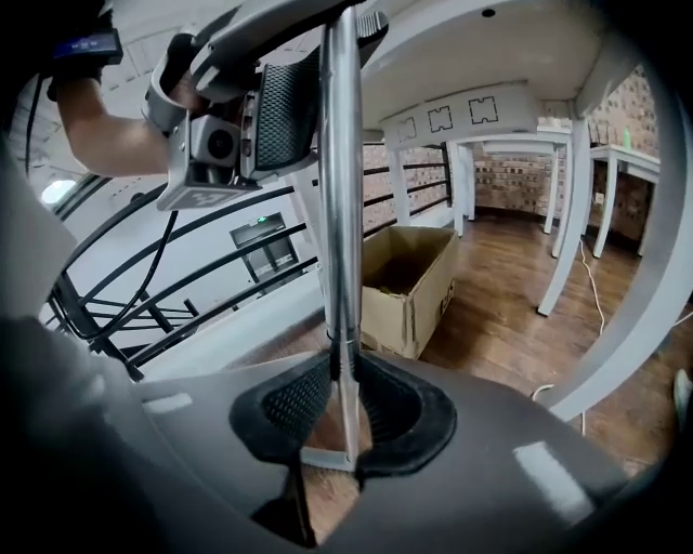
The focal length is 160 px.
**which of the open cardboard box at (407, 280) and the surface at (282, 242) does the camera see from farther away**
The surface at (282, 242) is the farther one.

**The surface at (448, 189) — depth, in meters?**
Looks like 1.429 m.

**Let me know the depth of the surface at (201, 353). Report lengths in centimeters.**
53.6 cm, roughly.

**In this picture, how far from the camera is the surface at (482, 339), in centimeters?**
Maybe 44.0 cm.

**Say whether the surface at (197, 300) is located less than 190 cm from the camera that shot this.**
no

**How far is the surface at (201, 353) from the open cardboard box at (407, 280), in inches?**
Roughly 39.1 in.

